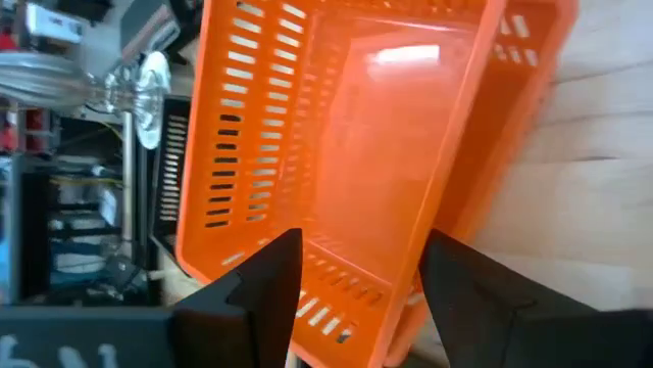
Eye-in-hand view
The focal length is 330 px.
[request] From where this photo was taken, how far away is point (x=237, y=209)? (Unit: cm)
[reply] 20.7cm
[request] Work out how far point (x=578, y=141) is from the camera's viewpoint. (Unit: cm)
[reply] 14.4cm
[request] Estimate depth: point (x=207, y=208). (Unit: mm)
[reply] 194mm
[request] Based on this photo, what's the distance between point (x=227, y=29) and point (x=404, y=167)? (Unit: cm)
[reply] 11.9cm
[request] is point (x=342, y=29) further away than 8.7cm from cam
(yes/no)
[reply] yes
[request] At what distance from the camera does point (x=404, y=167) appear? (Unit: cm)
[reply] 18.6cm
